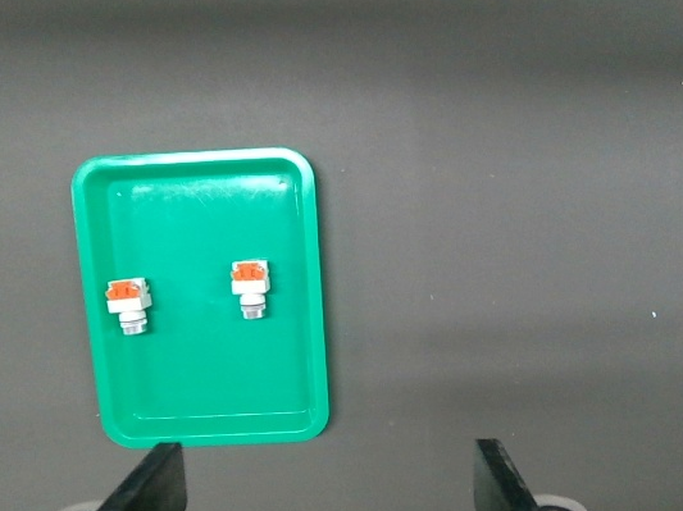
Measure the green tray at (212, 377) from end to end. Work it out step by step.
Actual size ~ 33.5 cm
Endpoints: (191, 152), (209, 445)
Apparent size = sqrt((209 - 191)**2 + (445 - 152)**2) = 294 px
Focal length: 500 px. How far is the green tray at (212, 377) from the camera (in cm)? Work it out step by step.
Depth = focal length * actual size / apparent size = 500 * 33.5 / 294 = 57.0 cm
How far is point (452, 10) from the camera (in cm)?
53.4
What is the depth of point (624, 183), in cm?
55.9
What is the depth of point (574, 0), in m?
0.532
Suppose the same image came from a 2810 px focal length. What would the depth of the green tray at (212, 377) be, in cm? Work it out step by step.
Depth = focal length * actual size / apparent size = 2810 * 33.5 / 294 = 320.2 cm
